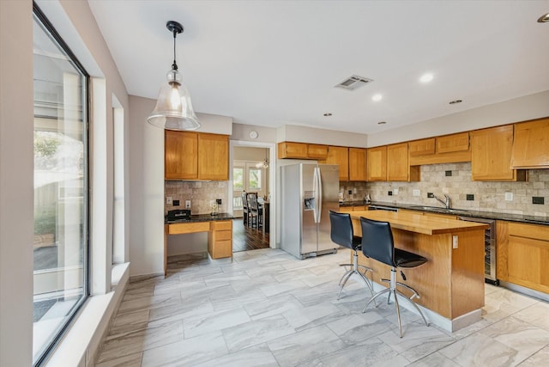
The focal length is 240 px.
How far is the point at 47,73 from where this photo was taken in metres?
1.41

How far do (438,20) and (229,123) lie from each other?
10.4 feet

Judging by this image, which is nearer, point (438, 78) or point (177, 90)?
point (177, 90)

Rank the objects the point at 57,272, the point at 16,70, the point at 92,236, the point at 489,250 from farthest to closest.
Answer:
the point at 489,250 > the point at 92,236 > the point at 57,272 > the point at 16,70

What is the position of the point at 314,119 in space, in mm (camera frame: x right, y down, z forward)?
(742, -1198, 4379)

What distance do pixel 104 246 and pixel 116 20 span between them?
5.99ft

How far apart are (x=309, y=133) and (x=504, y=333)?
12.9ft

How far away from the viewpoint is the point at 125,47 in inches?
83.0

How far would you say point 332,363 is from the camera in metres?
1.80

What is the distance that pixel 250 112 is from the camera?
13.0 feet

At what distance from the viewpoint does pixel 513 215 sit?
3.31 m

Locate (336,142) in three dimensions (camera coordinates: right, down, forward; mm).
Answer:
(1395, -924, 5277)

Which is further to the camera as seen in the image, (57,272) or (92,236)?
(92,236)

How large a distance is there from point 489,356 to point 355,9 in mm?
2806

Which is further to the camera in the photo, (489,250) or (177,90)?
(489,250)

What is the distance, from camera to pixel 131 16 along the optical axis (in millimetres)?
1712

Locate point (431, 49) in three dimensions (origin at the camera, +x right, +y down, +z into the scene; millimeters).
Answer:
(1392, -1183, 2080)

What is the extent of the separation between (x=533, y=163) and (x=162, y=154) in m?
5.01

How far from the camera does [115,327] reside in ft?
7.29

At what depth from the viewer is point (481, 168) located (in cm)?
360

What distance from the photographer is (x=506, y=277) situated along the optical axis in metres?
3.05

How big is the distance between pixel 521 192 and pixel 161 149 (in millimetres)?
5268

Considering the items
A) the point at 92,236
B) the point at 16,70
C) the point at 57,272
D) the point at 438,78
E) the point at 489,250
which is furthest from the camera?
the point at 489,250
